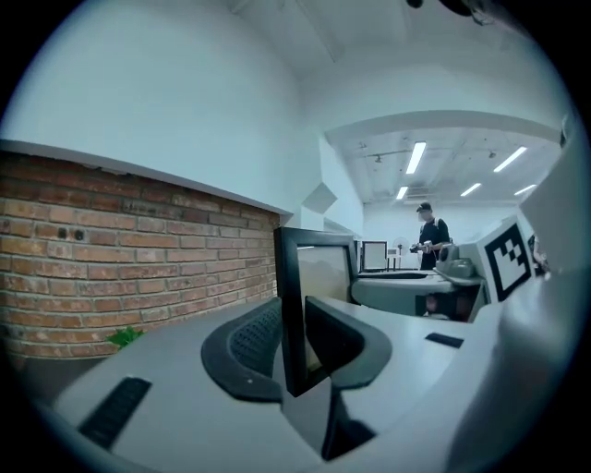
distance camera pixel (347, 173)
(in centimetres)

285.3 centimetres or so.

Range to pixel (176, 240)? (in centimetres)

Roughly 48.1 centimetres.

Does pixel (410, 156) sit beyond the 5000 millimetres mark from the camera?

No.

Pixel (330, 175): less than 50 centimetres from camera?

No.

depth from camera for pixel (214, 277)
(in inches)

Around 24.3 inches.

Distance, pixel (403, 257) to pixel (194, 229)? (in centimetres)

Approximately 563.0 centimetres.

